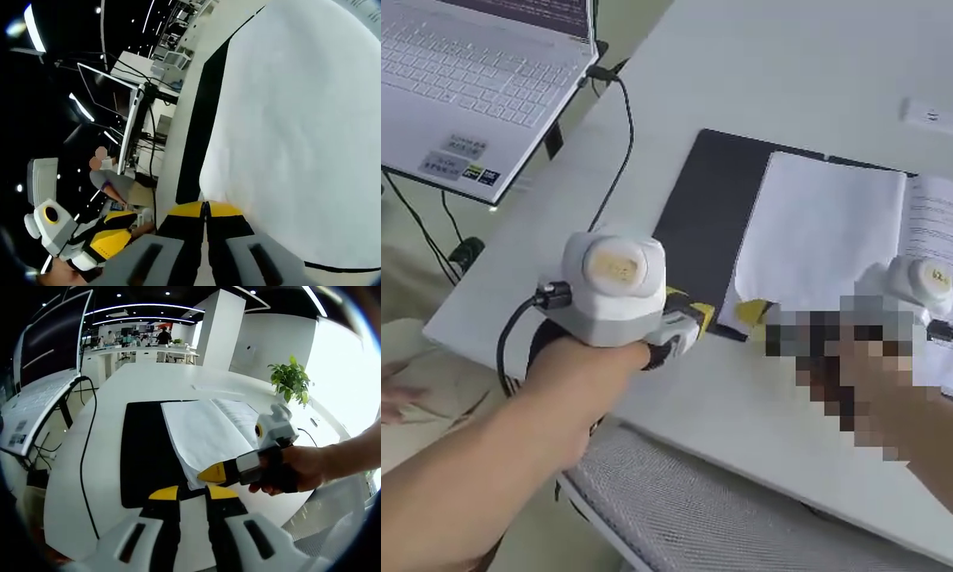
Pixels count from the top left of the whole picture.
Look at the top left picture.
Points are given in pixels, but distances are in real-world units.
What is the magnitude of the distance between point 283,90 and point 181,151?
0.216 metres

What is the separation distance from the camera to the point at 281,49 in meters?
0.089

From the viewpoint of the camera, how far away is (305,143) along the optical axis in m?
0.061

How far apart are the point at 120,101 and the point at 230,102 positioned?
459 mm

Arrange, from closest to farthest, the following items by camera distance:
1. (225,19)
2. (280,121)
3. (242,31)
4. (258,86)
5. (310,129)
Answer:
(310,129) → (280,121) → (258,86) → (242,31) → (225,19)

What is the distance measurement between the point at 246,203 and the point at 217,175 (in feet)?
0.161

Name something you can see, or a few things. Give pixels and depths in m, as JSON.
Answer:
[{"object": "page", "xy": [317, 130], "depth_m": 0.055}]

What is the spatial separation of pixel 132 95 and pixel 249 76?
37.2 cm

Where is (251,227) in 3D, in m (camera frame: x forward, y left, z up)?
(0.080, -0.042, -0.060)

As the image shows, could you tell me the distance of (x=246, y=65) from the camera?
5.58 inches

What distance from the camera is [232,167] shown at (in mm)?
121

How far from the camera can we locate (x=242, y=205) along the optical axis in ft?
0.316

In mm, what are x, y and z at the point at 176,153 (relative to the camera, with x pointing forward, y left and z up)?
(308, 32, -23)

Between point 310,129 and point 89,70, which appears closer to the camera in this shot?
point 310,129

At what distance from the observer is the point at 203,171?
0.542ft

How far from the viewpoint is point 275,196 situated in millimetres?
72

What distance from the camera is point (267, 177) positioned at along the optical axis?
83 millimetres

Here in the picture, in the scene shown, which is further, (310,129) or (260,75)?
(260,75)
